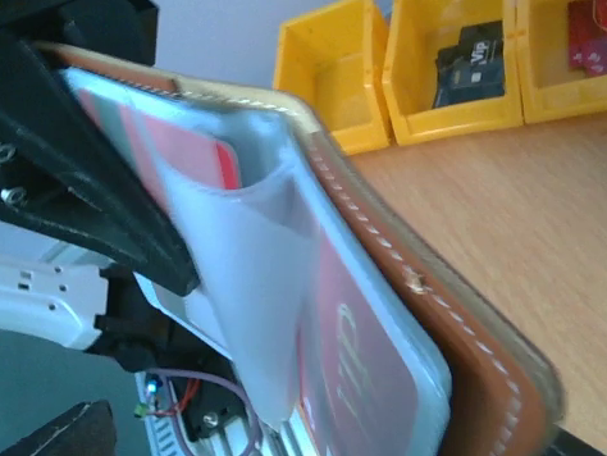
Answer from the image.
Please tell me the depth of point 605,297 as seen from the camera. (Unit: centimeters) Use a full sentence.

The depth of point 605,297 is 38.9 cm.

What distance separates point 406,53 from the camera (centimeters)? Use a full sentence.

Point 406,53 is at a depth of 53.2 cm.

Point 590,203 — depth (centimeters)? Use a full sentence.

The camera depth at point 590,203 is 42.6 cm.

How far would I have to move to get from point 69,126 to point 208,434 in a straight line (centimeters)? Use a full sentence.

Between point 69,126 and point 208,434, the distance is 44.4 cm.

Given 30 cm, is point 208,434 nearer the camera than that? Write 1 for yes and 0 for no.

0

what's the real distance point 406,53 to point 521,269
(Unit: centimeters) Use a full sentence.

Going straight from point 406,53 to point 521,269 covers 25.3 cm.

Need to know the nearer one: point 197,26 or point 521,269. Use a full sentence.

Comparing point 197,26 with point 521,269, the nearer to the camera is point 521,269.

